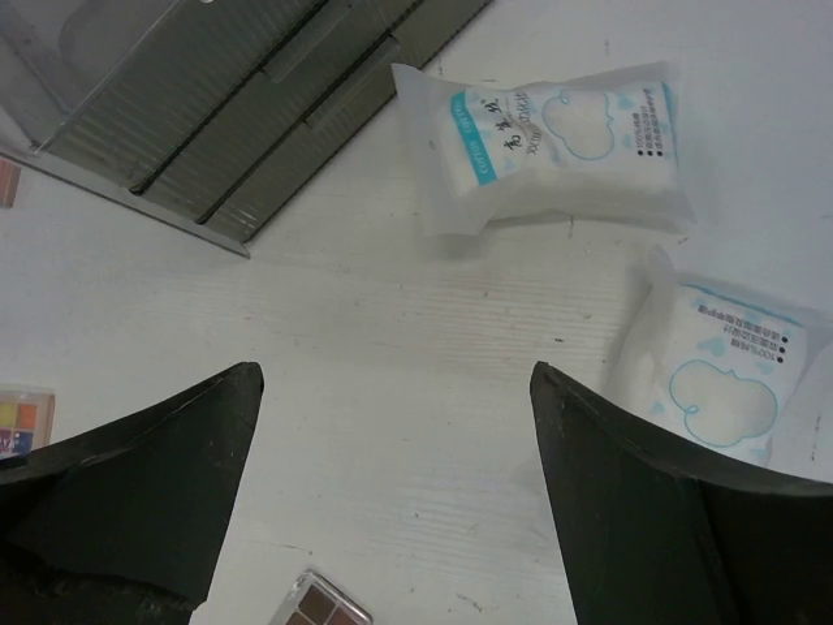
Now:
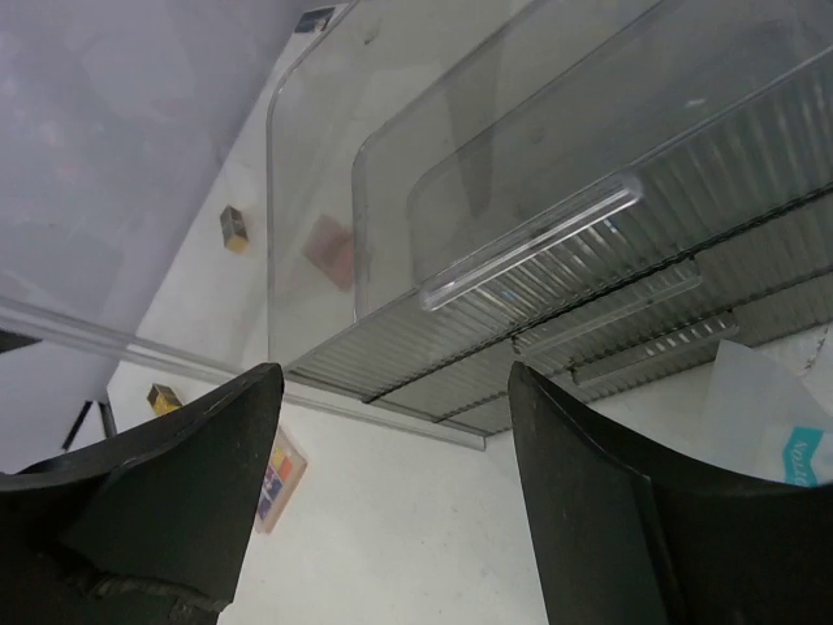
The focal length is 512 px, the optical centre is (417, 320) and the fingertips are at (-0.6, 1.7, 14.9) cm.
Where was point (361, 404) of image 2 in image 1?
[130, 195]
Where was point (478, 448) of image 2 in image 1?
[243, 255]
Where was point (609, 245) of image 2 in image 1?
out of view
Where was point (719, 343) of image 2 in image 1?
[391, 68]
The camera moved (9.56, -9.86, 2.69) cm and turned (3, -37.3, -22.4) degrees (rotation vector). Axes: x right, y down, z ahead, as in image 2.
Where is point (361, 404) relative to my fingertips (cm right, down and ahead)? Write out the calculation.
Same point in image 1: (130, 195)
Lens distortion: small
With the camera's turn undone = (130, 195) rotated by (-3, 37.3, 22.4) degrees = (538, 207)
Disparity in y = 207 - 404 = -197 px
Pixels from centre = 207 - 320 = -113 px
Depth = (focal length · move down - pixels from centre · move ahead) / disparity = (512 · (-9.86) - (-113) · 2.69) / (-197) = (-5048.32 - (-303.97)) / (-197) = -4744.35 / (-197) = 24.1 cm
Right of the camera = (x - centre x) · depth / focal length = (361 - 417) · 24.1 / 512 = -2.6 cm
Down from the camera = (y - centre y) · depth / focal length = (404 - 320) · 24.1 / 512 = 4.0 cm
Offset = (right, down, depth) - fingertips = (-2.6, 4.0, 24.1) - (-0.6, 1.7, 14.9) = (-2.0, 2.3, 9.2) cm
If I closed now, would that point be between the fingertips? no
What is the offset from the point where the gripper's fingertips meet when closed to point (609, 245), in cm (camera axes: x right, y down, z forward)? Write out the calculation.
Same point in image 1: out of view, so can't triangulate
Estimated depth ≈ 14.7 cm
Right of the camera = (x - centre x) · depth / focal length = (609 - 417) · 14.7 / 512 = 5.5 cm
Down from the camera = (y - centre y) · depth / focal length = (245 - 320) · 14.7 / 512 = -2.2 cm
Offset = (right, down, depth) - fingertips = (5.5, -2.2, 14.7) - (-0.6, 1.7, 14.9) = (6.1, -3.9, -0.2) cm
If I closed now, would that point be between the fingertips? no
